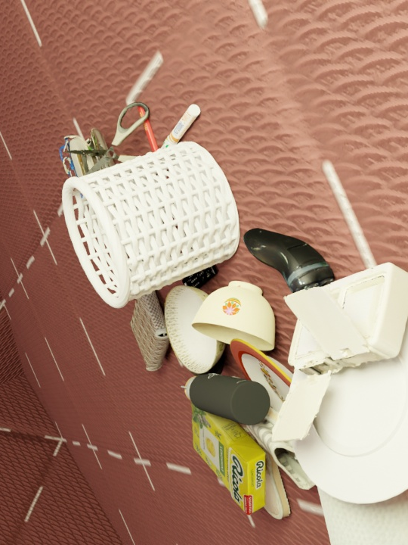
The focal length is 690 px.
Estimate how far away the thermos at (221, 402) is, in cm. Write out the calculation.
Edges: (186, 381), (269, 409)
Real span across the view ≈ 13.4 cm
Span in pixels = √((269 − 186)² + (409 − 381)²) = 88 px
Depth = focal length × real span / span in pixels = 690 × 13.4 / 88 = 105.1 cm
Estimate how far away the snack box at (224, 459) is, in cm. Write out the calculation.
Edges: (191, 407), (265, 503)
Real span across the view ≈ 19.7 cm
Span in pixels = √((265 − 191)² + (503 − 407)²) = 121 px
Depth = focal length × real span / span in pixels = 690 × 19.7 / 121 = 112.3 cm
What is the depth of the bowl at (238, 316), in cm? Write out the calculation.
Edges: (192, 320), (275, 320)
Real span across the view ≈ 11.5 cm
Span in pixels = 275 − 192 = 83 px
Depth = focal length × real span / span in pixels = 690 × 11.5 / 83 = 95.6 cm
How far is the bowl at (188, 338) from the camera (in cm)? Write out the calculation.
Edges: (177, 285), (207, 372)
Real span across the view ≈ 14.6 cm
Span in pixels = √((207 − 177)² + (372 − 285)²) = 92 px
Depth = focal length × real span / span in pixels = 690 × 14.6 / 92 = 109.5 cm
